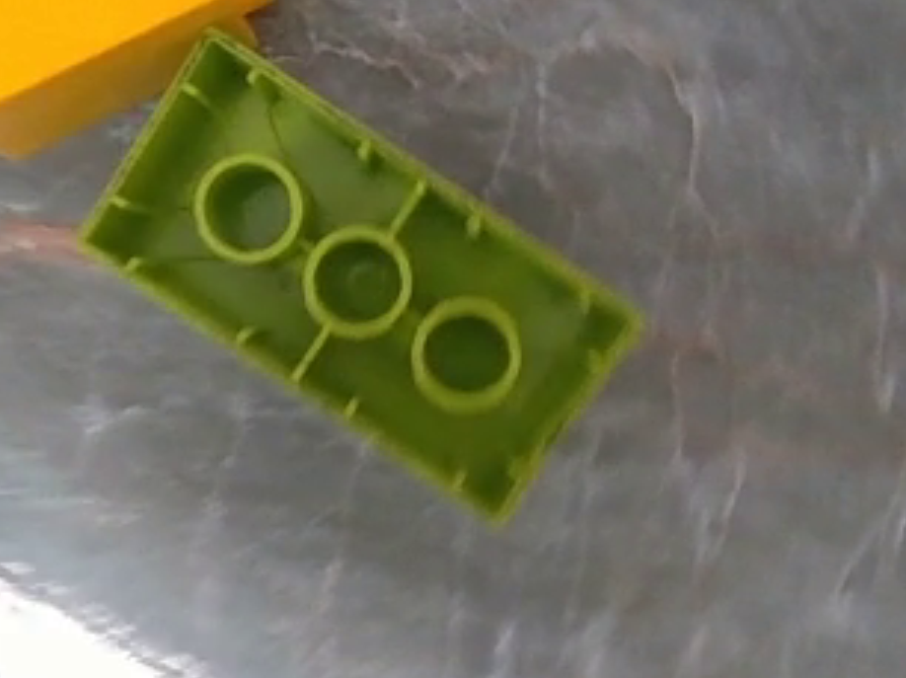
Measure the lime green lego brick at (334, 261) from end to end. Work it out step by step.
True span ≈ 6.2 cm
Edge pixels: (144, 134), (570, 418)
Span in pixels = √((570 − 144)² + (418 − 134)²) = 512 px
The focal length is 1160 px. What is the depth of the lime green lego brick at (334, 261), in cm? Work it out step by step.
Distance from the camera = focal length × true span ÷ span in pixels = 1160 × 6.2 ÷ 512 = 14.0 cm
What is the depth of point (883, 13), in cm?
15.4
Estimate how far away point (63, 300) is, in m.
0.167
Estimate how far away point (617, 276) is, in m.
0.161
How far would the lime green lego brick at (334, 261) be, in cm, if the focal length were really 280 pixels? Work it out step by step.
Distance from the camera = focal length × true span ÷ span in pixels = 280 × 6.2 ÷ 512 = 3.4 cm
